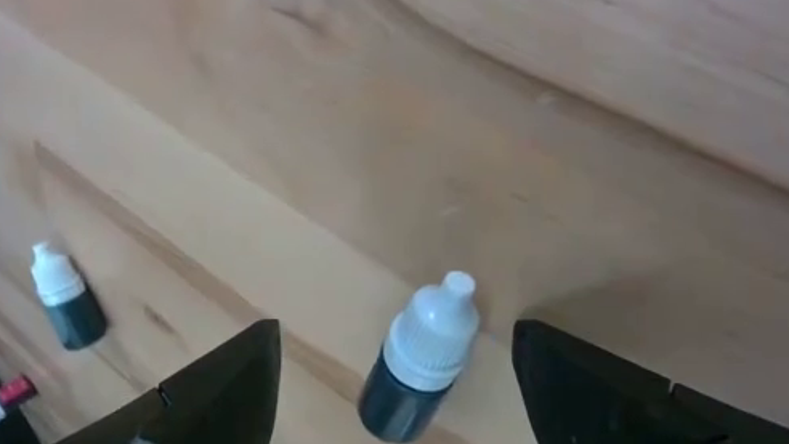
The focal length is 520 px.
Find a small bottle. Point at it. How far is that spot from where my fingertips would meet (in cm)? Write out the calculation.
Where the fingertips would meet: at (412, 348), depth ≈ 10.9 cm
Small bottle: at (433, 330), depth ≈ 10.6 cm
Forward = object depth − fingertip depth = 10.6 − 10.9 = -0.3 cm
Right of the fingertips ≈ 0.4 cm
Down from the fingertips ≈ -0.4 cm
Total distance = √(forward² + right² + down²) = √((-0.3)² + 0.4² + (-0.4)²) = 0.6 cm
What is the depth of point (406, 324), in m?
0.109
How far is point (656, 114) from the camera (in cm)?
7.7
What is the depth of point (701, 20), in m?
0.069
